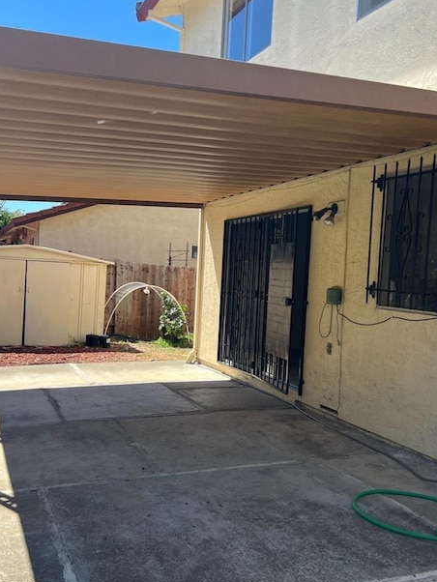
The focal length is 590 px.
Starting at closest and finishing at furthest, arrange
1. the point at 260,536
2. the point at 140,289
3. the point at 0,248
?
the point at 260,536
the point at 0,248
the point at 140,289

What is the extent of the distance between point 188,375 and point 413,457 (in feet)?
16.4

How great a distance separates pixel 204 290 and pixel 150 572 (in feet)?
26.8

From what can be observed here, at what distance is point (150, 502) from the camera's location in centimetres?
415

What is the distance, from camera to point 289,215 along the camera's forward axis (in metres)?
7.90

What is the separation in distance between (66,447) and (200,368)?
5273 millimetres

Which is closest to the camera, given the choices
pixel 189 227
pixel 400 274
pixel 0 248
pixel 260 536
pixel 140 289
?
pixel 260 536

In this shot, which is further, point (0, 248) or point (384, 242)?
point (0, 248)

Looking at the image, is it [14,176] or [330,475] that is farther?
[14,176]

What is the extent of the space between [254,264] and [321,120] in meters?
4.36

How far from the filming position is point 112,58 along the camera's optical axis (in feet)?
11.9

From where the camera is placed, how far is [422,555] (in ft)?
11.2

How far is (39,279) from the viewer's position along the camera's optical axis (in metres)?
12.1

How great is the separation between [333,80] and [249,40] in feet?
16.8

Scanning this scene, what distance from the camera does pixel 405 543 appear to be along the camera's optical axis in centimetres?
356

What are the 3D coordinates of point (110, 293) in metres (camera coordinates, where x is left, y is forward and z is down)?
(2.71, 15.00, 0.07)

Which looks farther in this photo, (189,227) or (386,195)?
(189,227)

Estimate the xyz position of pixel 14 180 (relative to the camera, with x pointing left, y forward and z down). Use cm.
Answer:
(272, 804, -148)

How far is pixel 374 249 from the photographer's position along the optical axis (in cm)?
611

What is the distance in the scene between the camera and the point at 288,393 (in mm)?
7729

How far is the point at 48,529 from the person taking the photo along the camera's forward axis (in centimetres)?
367

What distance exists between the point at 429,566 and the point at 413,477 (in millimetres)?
1591

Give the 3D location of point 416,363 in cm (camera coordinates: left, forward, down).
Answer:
(-186, 544, 69)
